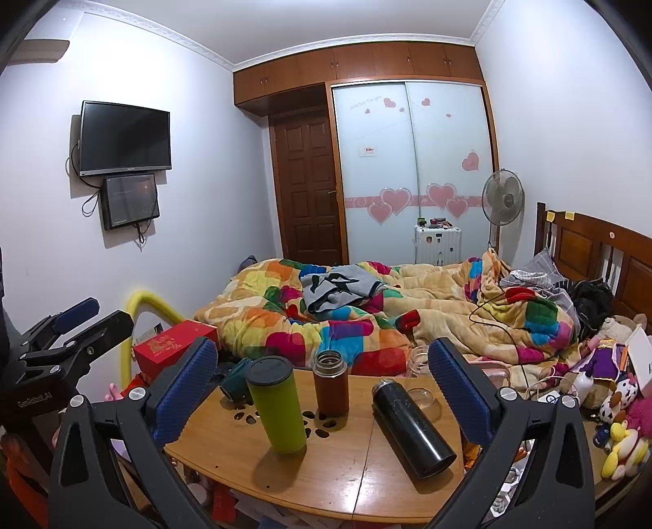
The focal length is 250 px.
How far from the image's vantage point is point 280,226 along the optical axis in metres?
3.18

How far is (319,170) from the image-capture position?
9.327ft

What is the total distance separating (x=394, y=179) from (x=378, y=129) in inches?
19.64

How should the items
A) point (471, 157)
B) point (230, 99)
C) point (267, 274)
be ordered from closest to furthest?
1. point (267, 274)
2. point (471, 157)
3. point (230, 99)

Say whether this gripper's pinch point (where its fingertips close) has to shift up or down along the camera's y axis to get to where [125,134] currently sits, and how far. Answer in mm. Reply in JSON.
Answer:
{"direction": "up", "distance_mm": 816}

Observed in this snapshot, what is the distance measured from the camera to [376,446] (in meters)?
0.34

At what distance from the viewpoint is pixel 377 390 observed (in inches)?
16.14

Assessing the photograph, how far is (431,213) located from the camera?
2.12 meters

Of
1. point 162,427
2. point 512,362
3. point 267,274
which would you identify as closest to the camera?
point 162,427

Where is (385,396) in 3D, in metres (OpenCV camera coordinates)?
(0.114, 0.219, 0.386)

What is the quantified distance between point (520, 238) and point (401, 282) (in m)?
1.31

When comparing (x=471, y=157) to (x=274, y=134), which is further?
(x=274, y=134)

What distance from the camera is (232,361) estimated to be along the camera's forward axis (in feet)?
2.65

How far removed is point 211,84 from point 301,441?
265.7cm

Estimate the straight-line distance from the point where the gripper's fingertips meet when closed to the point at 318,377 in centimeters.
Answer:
29.9

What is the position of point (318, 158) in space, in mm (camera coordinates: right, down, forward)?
(-14, -1323, 2803)

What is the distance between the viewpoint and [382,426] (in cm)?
37.7

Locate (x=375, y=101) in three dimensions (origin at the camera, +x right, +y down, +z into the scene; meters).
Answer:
(0.514, -1.560, 1.913)

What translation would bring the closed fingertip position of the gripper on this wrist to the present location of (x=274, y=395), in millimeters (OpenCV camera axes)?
(-59, 121, 154)

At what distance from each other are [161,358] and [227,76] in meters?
2.71

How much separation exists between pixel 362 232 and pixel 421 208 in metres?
0.60

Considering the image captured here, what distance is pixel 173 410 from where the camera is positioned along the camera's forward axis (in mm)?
72

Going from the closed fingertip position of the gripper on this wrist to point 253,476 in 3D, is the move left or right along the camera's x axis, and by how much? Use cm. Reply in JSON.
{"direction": "left", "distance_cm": 10.5}

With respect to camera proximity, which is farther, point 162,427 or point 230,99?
point 230,99

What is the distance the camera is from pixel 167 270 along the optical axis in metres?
1.50

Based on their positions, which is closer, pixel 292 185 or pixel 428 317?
pixel 428 317

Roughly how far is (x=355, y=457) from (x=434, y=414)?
0.564ft
